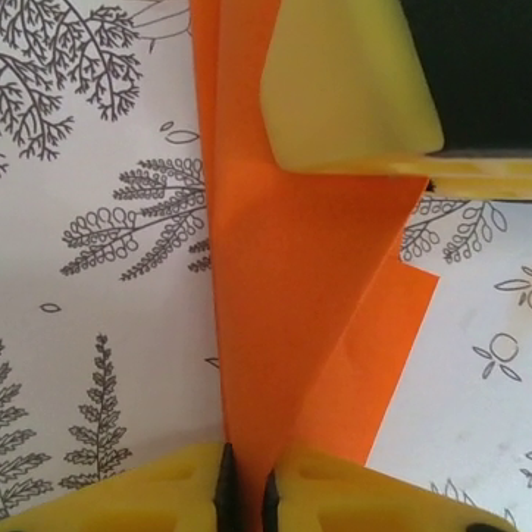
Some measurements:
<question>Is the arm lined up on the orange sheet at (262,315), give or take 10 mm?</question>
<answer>nope</answer>
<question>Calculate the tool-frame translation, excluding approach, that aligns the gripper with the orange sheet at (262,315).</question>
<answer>right: 2 mm, up: 21 mm</answer>
